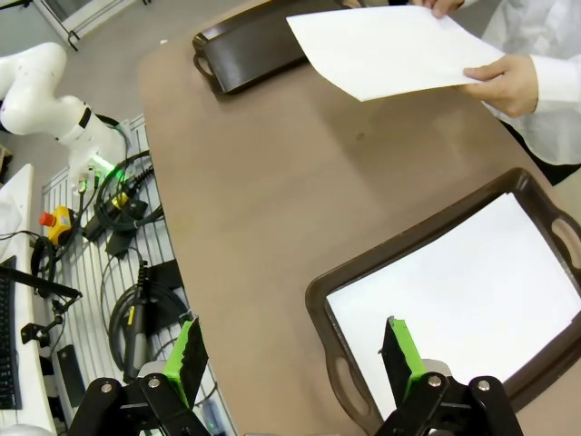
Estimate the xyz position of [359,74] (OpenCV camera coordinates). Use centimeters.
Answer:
(7.6, -16.8, 33.3)

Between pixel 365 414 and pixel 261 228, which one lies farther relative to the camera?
pixel 261 228

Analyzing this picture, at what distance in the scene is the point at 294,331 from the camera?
1.393ft

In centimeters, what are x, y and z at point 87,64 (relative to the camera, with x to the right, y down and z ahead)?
(-211.9, -166.4, 264.1)

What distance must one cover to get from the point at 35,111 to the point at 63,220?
1.062 ft

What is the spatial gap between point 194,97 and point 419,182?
0.491 meters

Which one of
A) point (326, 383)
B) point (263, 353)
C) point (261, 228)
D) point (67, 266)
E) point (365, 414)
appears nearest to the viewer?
point (365, 414)

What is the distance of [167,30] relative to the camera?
2.442 m

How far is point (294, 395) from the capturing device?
15.36 inches

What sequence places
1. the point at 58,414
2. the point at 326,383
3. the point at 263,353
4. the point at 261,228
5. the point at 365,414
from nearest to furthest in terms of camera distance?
1. the point at 365,414
2. the point at 326,383
3. the point at 263,353
4. the point at 261,228
5. the point at 58,414

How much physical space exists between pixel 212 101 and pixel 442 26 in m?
0.460

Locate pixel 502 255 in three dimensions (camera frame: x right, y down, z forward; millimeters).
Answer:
(292, 42, 388)

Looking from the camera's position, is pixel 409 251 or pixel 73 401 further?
pixel 73 401

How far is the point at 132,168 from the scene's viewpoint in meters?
0.808

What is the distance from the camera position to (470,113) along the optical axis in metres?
0.489

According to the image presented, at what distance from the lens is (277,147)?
0.546 meters

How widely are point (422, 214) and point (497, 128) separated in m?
0.223

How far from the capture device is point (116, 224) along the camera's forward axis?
0.710m

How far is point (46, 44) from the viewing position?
0.529 metres

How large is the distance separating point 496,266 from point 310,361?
28.3 cm

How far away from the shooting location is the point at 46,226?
0.780 m

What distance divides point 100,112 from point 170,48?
189.6 cm

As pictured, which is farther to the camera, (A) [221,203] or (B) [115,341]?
(B) [115,341]
